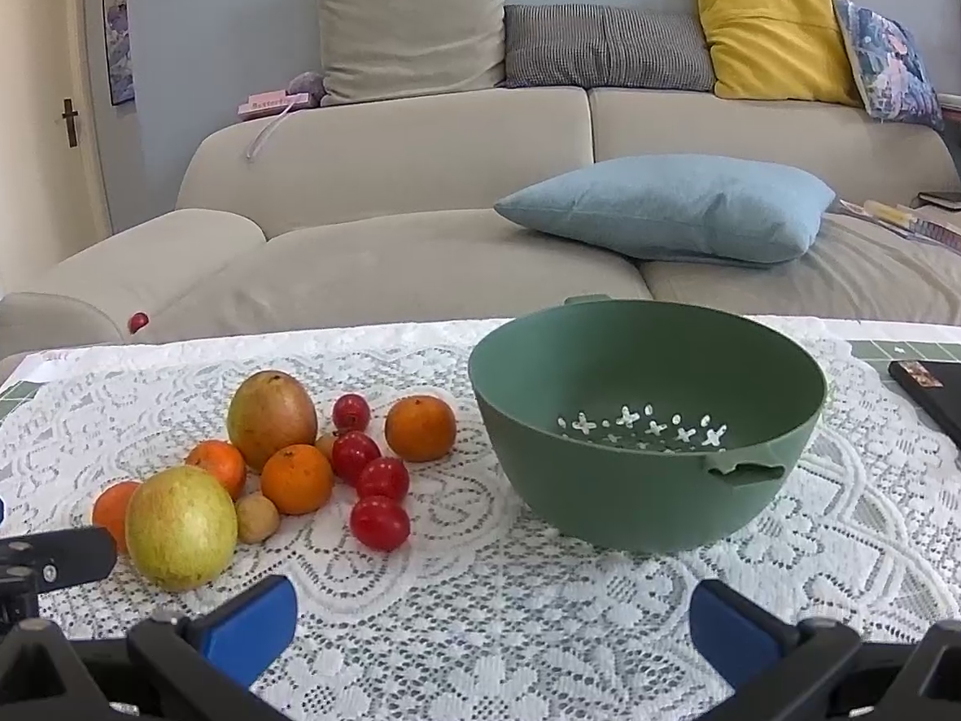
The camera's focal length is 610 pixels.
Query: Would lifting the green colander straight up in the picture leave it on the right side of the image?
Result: Yes.
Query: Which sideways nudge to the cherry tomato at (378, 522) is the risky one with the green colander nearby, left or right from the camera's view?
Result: Right.
